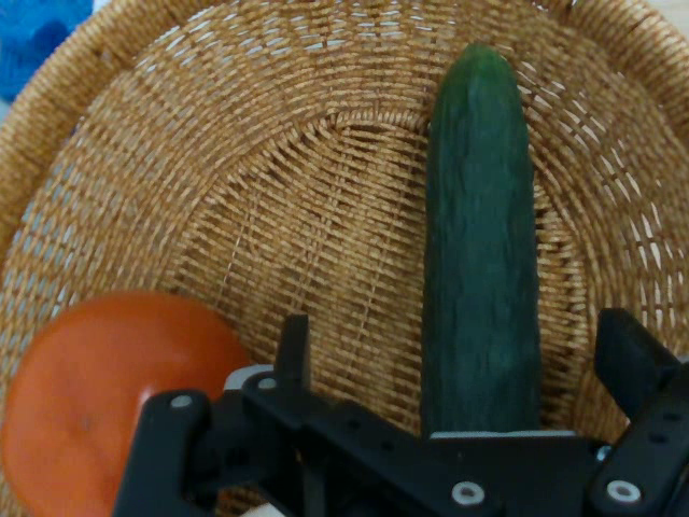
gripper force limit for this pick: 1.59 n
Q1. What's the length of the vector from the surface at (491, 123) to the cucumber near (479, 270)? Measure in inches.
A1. Around 2.0 in.

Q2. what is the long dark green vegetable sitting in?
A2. a woven basket

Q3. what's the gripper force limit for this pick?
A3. the gripper force limit is 1.59 n.

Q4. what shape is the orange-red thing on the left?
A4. it's round, like a slightly squashed ball.

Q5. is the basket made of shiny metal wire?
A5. no, it's a woven, tan wicker-style basket.

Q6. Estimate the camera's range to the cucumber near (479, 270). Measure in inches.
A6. Around 8.3 in.

